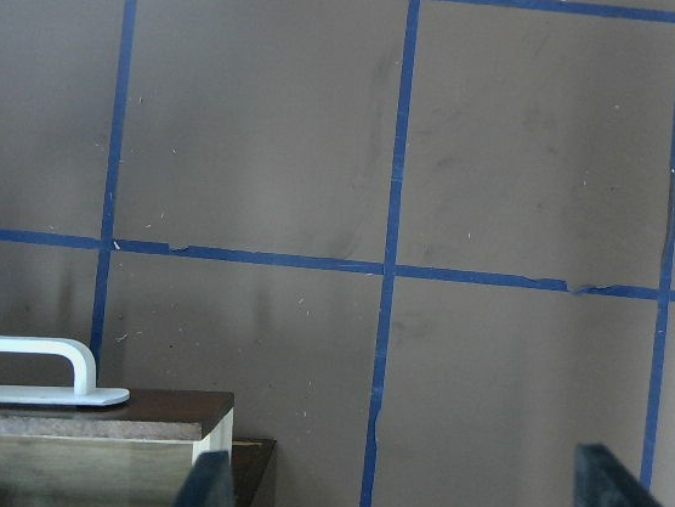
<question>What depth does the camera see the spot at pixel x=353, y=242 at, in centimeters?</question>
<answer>48.2 cm</answer>
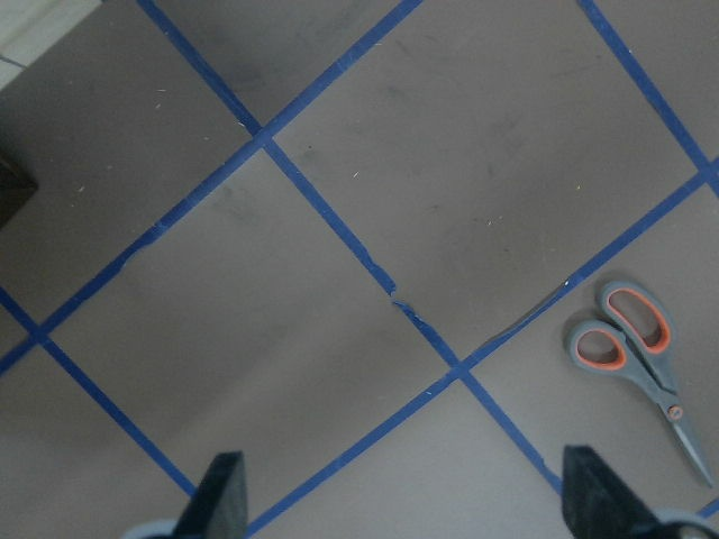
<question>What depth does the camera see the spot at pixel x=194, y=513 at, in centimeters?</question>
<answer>11.3 cm</answer>
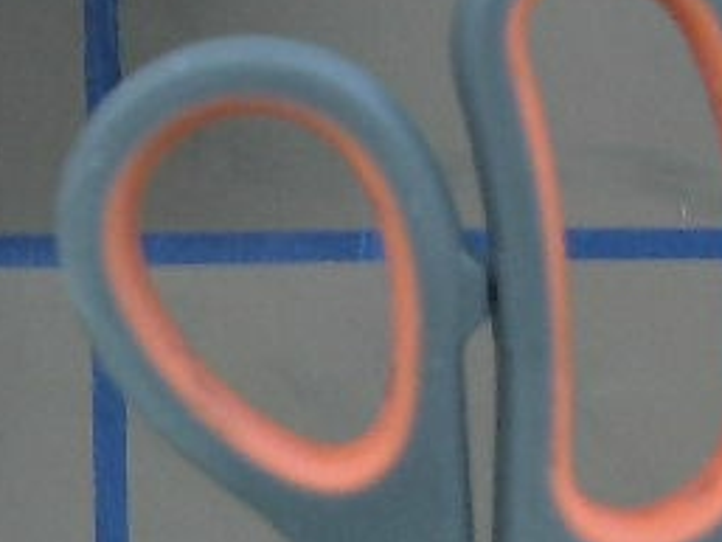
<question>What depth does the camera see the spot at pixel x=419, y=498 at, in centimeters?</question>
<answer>14.0 cm</answer>
